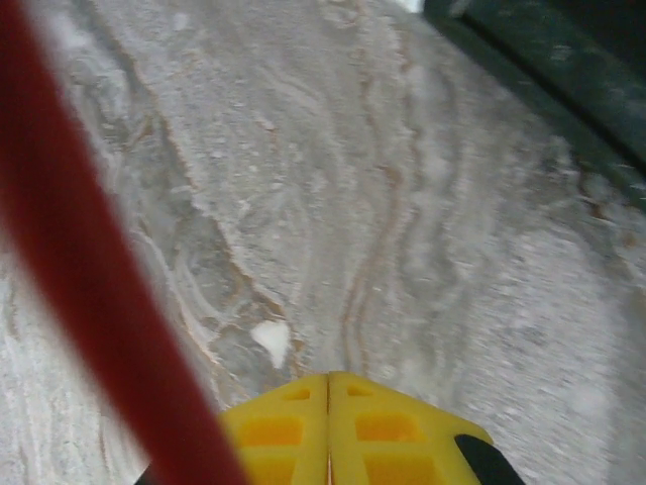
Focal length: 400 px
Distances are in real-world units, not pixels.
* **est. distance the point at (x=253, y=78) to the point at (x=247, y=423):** 17.4 cm.
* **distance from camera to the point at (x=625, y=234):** 14.5 cm.
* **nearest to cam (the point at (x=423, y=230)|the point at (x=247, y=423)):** The point at (x=247, y=423).
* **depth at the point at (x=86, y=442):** 20.8 cm.
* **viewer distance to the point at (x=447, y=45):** 17.1 cm.
